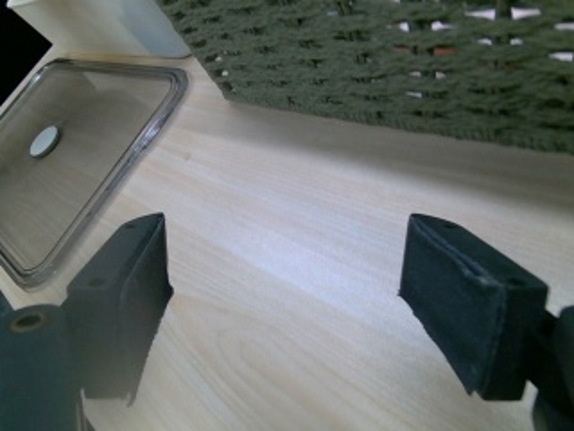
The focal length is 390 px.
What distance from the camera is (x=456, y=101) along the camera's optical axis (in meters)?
0.16

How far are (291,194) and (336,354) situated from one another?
82mm

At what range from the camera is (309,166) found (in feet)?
0.68

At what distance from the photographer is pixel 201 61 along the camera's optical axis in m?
0.24

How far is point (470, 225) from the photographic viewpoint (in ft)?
0.51

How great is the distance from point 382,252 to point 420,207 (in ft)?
0.08

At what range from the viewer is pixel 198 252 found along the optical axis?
8.24 inches

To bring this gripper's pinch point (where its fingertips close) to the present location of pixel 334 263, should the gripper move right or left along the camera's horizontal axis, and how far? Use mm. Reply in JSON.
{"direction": "right", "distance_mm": 22}

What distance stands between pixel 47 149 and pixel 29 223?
85 mm

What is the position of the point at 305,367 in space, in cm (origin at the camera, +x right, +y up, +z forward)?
(0.7, -6.0, 15.5)

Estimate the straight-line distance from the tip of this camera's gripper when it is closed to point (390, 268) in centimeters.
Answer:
6.7

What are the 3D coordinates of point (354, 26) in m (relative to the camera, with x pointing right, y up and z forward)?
(0.026, 0.074, 0.154)

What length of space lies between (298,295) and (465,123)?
0.327ft

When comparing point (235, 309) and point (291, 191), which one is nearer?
point (235, 309)

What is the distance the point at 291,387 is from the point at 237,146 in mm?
142

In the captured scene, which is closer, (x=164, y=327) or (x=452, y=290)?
(x=452, y=290)

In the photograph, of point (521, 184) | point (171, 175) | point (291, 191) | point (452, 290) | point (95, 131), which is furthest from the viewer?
point (95, 131)

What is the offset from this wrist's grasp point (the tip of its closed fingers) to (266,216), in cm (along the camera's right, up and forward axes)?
(-0.9, 0.6, 8.9)

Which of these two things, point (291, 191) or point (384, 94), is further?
point (291, 191)

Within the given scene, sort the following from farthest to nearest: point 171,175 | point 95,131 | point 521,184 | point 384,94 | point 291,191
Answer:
point 95,131 → point 171,175 → point 291,191 → point 384,94 → point 521,184

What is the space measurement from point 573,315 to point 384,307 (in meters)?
0.09

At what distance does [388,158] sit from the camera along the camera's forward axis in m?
0.19

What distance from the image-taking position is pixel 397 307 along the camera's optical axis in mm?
152

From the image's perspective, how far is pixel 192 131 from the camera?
0.874 ft

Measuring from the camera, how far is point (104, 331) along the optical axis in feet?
0.22

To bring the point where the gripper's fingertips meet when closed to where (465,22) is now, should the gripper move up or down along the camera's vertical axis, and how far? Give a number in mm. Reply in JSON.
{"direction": "up", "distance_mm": 68}

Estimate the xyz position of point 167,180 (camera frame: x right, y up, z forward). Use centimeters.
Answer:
(-7.9, 2.3, 25.1)
